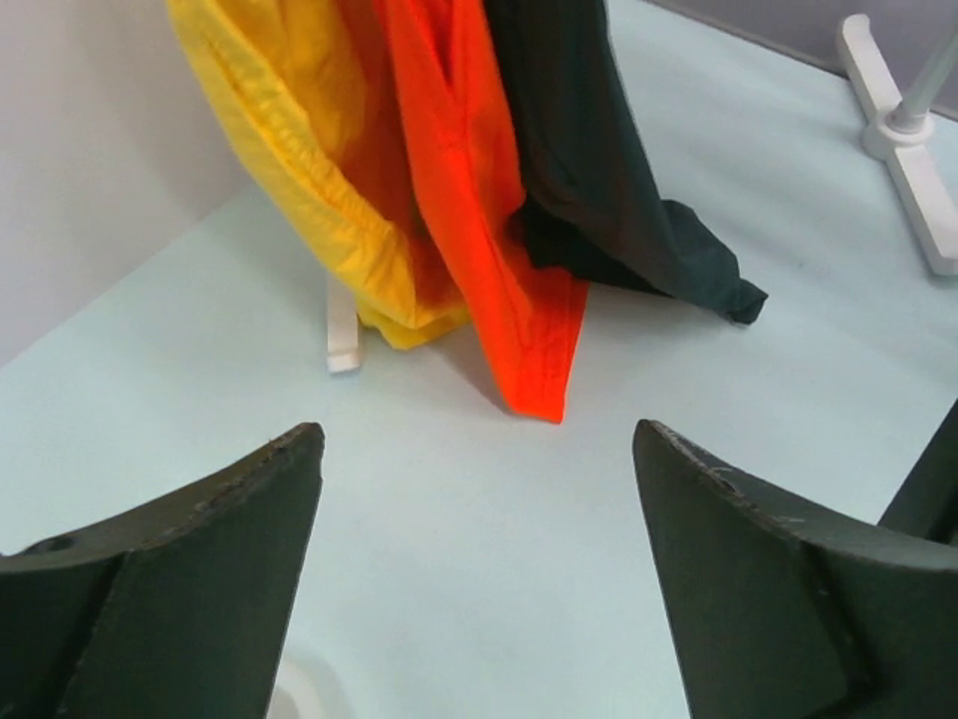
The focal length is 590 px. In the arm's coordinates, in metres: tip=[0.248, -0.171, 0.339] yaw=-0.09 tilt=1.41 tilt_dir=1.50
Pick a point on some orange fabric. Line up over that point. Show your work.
Orange fabric: pixel (550, 298)
Spot straight below the gripper: (532, 609)
Error right in the picture ≈ 0.030 m
Error up in the picture ≈ 0.269 m
Picture right, in the arm's axes = (cos(yaw), sin(yaw)) = (cos(-0.09), sin(-0.09)) = (0.996, -0.090)
Picture up, in the arm's axes = (-sin(yaw), cos(yaw)) = (0.090, 0.996)
Move = error right × picture right + error up × picture up = 0.030 × (0.996, -0.090) + 0.269 × (0.090, 0.996) = (0.054, 0.265) m
Target = tip + move = (0.248, -0.171) + (0.054, 0.265) = (0.302, 0.094) m
Length of the move = √(0.054² + 0.265²) = 0.270 m
Lined up before the move (within 0.02 m)? 0.270 ≥ 0.02, so no
